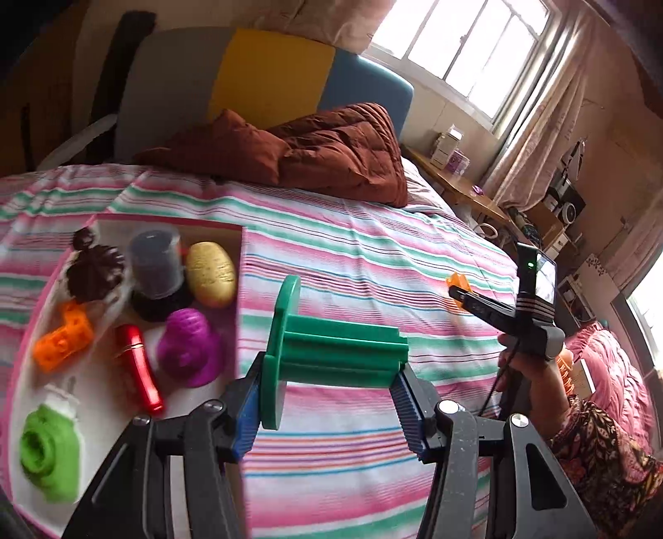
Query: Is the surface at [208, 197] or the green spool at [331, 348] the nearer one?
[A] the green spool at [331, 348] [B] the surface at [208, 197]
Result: A
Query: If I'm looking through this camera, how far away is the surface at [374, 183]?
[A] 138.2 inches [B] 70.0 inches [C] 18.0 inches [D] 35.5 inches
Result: C
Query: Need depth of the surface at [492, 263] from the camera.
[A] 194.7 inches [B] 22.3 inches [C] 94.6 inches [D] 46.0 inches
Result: B
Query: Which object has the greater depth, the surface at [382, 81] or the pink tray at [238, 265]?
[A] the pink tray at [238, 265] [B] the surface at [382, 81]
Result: B
